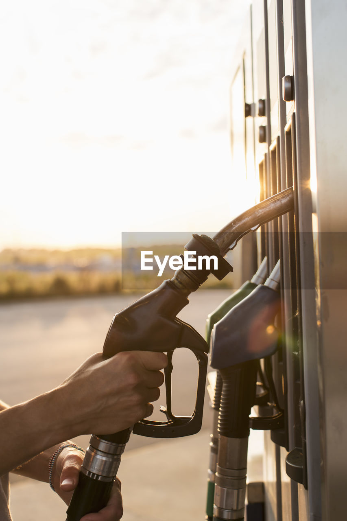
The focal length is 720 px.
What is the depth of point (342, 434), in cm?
75.5
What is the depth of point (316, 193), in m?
0.753
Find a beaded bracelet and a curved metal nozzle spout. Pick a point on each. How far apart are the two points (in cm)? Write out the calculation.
Beaded bracelet: at (55, 457), depth: about 109.3 cm
Curved metal nozzle spout: at (238, 232), depth: about 84.2 cm
Difference across the image: about 41.6 cm
Depth difference = 109.3 - 84.2 = 25.1 cm
Distance = sqrt(difference across the image^2 + depth difference^2) = sqrt(41.6^2 + 25.1^2) = 48.6 cm
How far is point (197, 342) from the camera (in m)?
0.858
